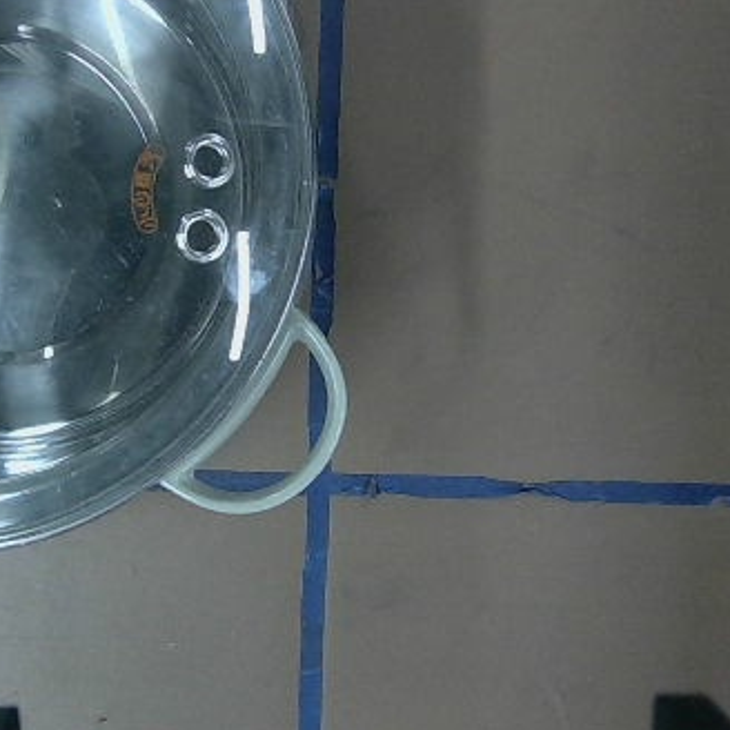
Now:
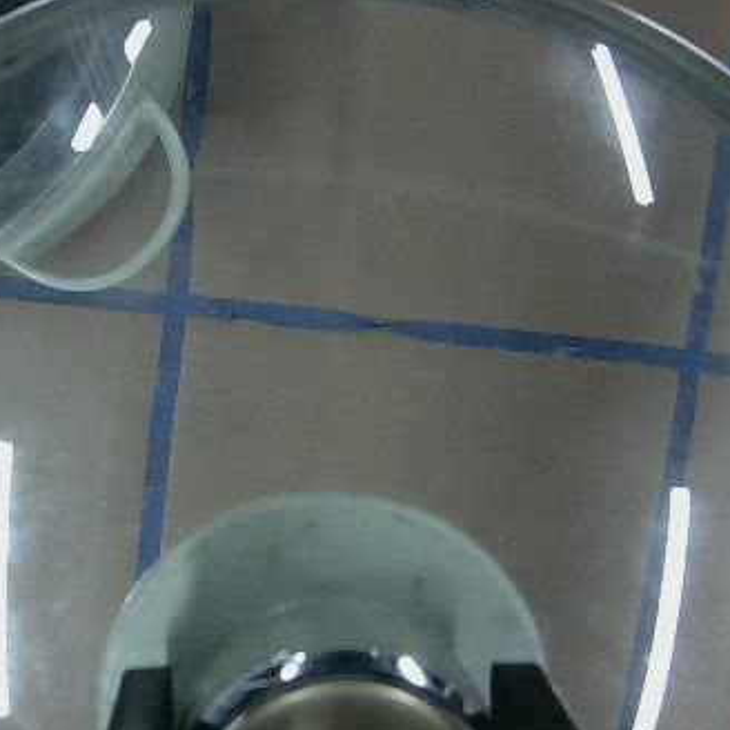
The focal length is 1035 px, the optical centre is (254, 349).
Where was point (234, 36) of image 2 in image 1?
[357, 216]
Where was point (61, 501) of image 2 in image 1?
[216, 691]
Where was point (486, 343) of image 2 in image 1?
[638, 499]
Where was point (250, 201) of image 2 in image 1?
[384, 375]
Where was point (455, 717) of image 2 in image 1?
moved
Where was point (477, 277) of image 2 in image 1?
[622, 432]
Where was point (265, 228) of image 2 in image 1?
[402, 400]
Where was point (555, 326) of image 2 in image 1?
[708, 475]
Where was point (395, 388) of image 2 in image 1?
[548, 551]
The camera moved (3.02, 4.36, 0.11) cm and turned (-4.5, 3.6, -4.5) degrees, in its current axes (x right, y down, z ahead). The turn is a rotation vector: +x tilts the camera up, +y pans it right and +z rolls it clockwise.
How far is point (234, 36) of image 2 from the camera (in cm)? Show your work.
In image 1: (357, 216)
Lens distortion: small
With the camera's turn undone = (357, 216) rotated by (4.5, -3.6, 4.5) degrees = (306, 139)
Parallax in y = 139 - 36 = 103 px
Pixels from centre = 139 - 349 = -210 px
Depth = (focal length * move down - pixels from centre * move ahead) / parallax = (1035 * 4.36 - (-210) * 0.11) / 103 = (4512.6 - (-23.1)) / 103 = 4535.7 / 103 = 44.0 cm
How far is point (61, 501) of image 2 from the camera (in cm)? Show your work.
In image 1: (216, 691)
Lens distortion: small
With the camera's turn undone = (216, 691) rotated by (4.5, -3.6, 4.5) degrees = (129, 598)
Parallax in y = 598 - 501 = 97 px
Pixels from centre = 598 - 349 = 249 px
Depth = (focal length * move down - pixels from centre * move ahead) / parallax = (1035 * 4.36 - 249 * 0.11) / 97 = (4512.6 - 27.39) / 97 = 4485.21 / 97 = 46.2 cm
